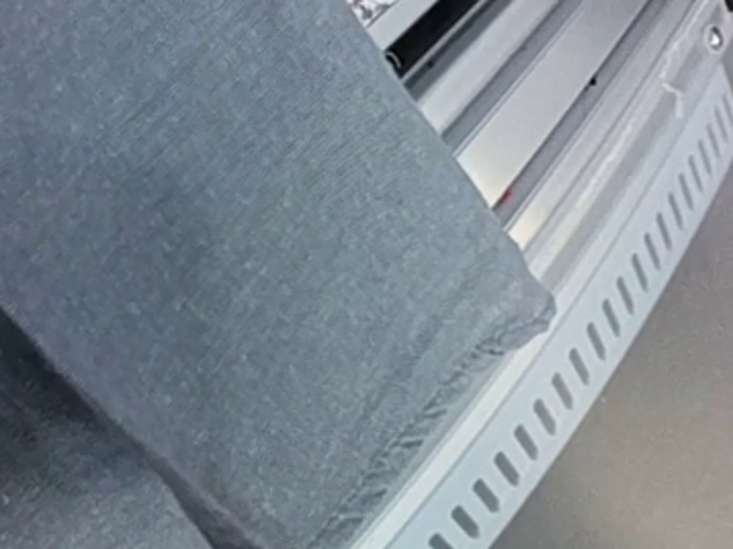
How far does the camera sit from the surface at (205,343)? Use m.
0.141 m
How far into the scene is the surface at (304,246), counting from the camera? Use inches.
5.8 in
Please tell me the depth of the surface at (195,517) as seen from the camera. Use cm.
14.6 cm
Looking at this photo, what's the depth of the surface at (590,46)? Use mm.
217 mm
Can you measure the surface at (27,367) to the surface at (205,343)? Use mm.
37 mm
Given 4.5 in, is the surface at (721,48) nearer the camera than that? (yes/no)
no
